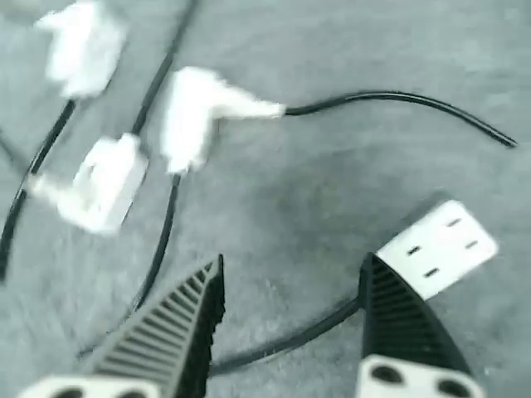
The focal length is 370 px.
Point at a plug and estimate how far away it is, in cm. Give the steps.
Pixel: (94, 202)
Edges: (82, 163), (117, 231)
Size in the image = √((117 − 82)² + (231 − 163)²) = 76 px
True size ≈ 4.3 cm
Distance from the camera = focal length × true size / size in the image = 370 × 4.3 / 76 = 20.9 cm
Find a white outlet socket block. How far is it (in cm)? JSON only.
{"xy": [446, 244], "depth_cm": 17.0}
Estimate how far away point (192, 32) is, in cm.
24.1
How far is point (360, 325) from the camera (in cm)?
18.8
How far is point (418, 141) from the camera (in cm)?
20.2
